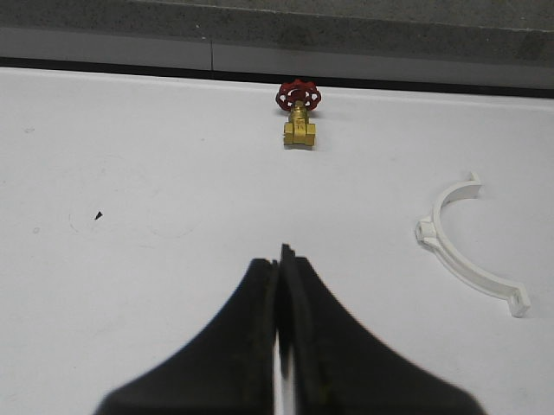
What's the additional depth of pixel 63,147 compared with pixel 65,309? Answer in millimeters. Roughly is fine. Spell it out. one hundred eighteen millimetres
camera to pixel 16,183 distance pls
Answer in millimeters. Roughly is fine. Spell it out. four hundred five millimetres
Please give distance of pixel 16,183 from pixel 351,346. Answer in millimeters. Roughly is fine. Spell it out. four hundred twenty-two millimetres
What's the distance from my viewpoint to pixel 125,268? Answer in millimeters. Roughly is fine. Spell it out. three hundred fifty-two millimetres
Need depth of pixel 468,123 from the camera. Answer in millimeters. Roughly is fine. Spell it out. five hundred nineteen millimetres
Say which is more distant from the camera: pixel 24,277 or pixel 351,346. pixel 24,277
Measure pixel 63,147 to pixel 468,123, straight line. Answer in millimeters. Roughly is fine. Spell it out. four hundred sixty-one millimetres
need distance pixel 65,309 to pixel 24,277
Answer in millimeters. Roughly is fine. Spell it out. forty-eight millimetres
